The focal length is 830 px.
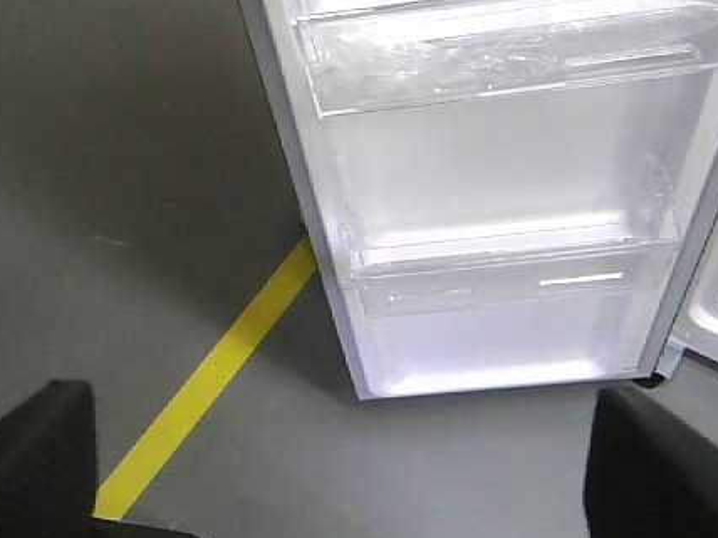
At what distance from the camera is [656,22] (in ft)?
1.709

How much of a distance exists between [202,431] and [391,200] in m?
0.594

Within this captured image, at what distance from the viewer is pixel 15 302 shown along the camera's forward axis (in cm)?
136.0

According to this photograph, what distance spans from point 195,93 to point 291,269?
469 millimetres

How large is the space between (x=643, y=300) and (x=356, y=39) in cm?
50.1

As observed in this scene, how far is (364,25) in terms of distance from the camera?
0.529 metres

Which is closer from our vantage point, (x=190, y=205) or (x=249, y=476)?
(x=249, y=476)

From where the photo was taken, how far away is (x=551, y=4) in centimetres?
53.7

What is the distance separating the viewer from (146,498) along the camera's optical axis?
1140 mm

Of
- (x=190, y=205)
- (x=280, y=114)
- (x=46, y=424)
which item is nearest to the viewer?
(x=46, y=424)

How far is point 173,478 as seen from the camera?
115.3 centimetres

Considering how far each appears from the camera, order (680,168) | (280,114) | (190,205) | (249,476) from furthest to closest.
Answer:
1. (190,205)
2. (249,476)
3. (680,168)
4. (280,114)

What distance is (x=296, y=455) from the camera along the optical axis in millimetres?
1149

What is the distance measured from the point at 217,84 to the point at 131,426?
68.7 centimetres

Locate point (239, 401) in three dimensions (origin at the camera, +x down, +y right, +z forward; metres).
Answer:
(0.192, -0.171, 1.205)

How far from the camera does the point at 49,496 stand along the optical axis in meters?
0.104

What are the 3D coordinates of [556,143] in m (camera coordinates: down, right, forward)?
(-0.104, 0.164, 0.683)

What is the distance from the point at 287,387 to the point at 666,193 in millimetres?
652

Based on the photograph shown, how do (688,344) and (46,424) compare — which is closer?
(46,424)

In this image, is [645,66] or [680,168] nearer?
[645,66]

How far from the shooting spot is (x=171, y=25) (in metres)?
1.680

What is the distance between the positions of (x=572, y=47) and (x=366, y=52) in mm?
134

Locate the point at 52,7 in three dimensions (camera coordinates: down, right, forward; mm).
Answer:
(-570, -664, 1790)
